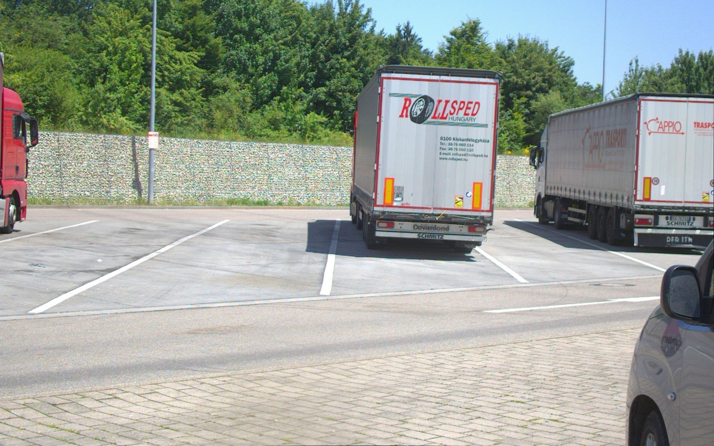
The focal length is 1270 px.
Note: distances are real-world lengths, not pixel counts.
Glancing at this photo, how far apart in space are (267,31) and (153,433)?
50815 mm

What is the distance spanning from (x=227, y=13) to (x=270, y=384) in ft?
162

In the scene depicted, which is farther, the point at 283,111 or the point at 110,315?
the point at 283,111

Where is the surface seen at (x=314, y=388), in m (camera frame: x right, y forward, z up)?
(-0.29, 9.03, -1.20)

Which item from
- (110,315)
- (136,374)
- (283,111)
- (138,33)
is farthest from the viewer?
(283,111)

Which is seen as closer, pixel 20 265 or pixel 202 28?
pixel 20 265

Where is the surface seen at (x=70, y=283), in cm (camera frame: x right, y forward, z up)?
(-425, 1907, -97)

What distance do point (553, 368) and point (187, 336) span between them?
4427 millimetres

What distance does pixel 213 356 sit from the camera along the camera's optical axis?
11504mm

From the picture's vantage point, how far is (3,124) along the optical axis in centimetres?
2743

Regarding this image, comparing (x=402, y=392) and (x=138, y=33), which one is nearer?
(x=402, y=392)

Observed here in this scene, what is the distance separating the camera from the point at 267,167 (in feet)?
173

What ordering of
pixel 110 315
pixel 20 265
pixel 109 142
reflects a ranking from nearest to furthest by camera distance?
pixel 110 315 → pixel 20 265 → pixel 109 142

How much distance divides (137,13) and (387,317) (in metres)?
38.7

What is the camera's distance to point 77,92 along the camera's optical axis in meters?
48.7

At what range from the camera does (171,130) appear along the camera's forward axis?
5107 cm

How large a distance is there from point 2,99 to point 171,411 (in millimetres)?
20744

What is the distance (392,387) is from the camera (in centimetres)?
914

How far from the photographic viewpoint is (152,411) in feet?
26.0

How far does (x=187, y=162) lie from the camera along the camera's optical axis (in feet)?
163

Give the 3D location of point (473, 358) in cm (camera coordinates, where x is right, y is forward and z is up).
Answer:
(99, 1059, -116)

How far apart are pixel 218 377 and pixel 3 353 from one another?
2.56m

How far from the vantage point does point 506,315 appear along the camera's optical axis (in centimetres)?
1606
